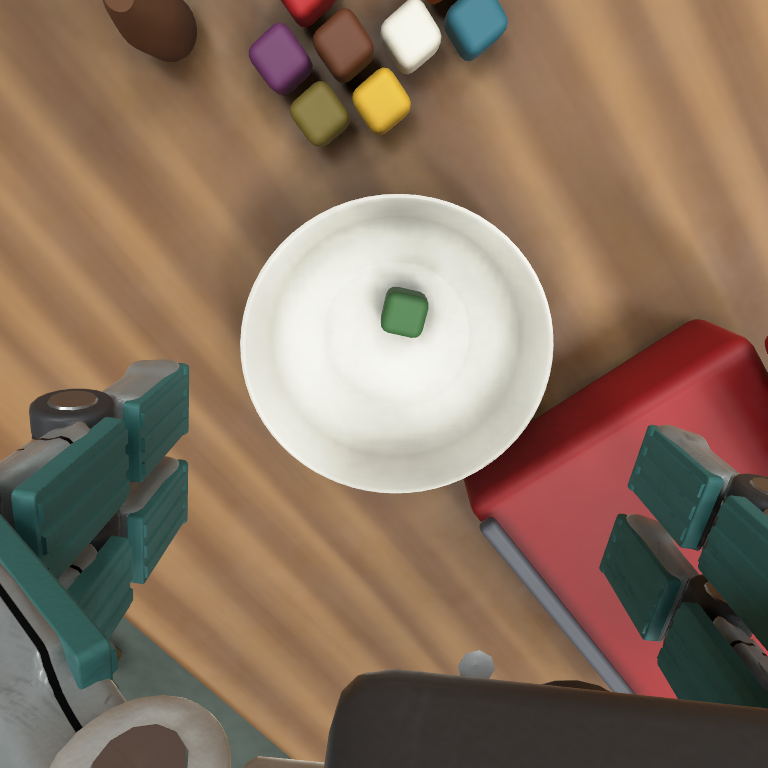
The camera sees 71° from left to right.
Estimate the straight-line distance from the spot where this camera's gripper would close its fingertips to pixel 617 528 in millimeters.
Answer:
61

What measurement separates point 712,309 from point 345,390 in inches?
8.17

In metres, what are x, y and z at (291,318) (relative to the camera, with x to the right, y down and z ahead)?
(-0.049, -0.035, 0.282)

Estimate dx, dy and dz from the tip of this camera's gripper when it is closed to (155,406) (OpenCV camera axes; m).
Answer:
(-0.057, -0.019, -0.031)

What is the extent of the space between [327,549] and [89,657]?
1.006ft

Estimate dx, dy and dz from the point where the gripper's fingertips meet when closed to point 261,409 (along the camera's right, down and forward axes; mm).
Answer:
(-68, -12, 119)

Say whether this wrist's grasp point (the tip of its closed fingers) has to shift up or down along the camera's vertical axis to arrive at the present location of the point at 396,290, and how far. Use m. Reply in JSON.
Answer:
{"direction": "up", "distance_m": 0.071}

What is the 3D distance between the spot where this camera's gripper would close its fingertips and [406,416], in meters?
0.159

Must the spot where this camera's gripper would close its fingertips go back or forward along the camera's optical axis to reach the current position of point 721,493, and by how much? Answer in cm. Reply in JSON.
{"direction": "back", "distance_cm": 2.9}

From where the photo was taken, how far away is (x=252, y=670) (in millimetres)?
390

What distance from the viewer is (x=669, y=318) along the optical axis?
29.6cm

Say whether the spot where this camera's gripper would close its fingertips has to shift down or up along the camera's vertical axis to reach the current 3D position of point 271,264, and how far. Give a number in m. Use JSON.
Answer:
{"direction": "up", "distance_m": 0.078}

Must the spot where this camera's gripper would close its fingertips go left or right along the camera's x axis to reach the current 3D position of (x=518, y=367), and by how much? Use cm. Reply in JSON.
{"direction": "right", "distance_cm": 6.3}

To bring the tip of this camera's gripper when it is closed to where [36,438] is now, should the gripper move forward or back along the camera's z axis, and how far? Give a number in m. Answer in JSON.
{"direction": "back", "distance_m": 0.046}

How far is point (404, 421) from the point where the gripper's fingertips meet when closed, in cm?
15.9

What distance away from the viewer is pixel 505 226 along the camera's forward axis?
10.97 inches

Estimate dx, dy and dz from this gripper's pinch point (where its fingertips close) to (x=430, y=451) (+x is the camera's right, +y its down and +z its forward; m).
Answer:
(0.019, 0.013, 0.151)

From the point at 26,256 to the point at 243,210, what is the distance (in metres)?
0.120

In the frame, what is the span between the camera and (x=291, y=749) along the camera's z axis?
41.9 centimetres

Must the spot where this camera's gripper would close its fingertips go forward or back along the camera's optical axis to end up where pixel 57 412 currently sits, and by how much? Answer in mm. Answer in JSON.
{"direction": "back", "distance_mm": 47}
